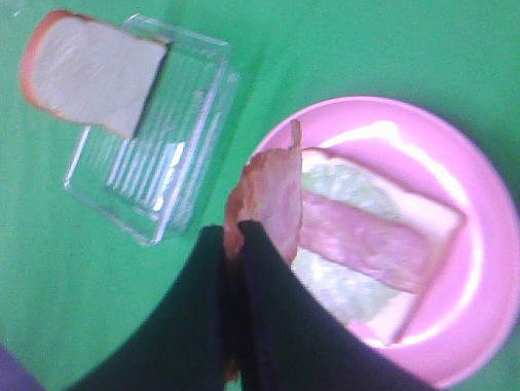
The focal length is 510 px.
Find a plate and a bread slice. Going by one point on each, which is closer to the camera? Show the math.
Plate: pixel (465, 318), depth ≈ 35.0 cm
Bread slice: pixel (88, 71), depth ≈ 47.3 cm
Depths: 35.0 < 47.3
Answer: plate
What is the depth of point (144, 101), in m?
0.53
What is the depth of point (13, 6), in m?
0.69
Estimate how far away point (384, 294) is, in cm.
36.4
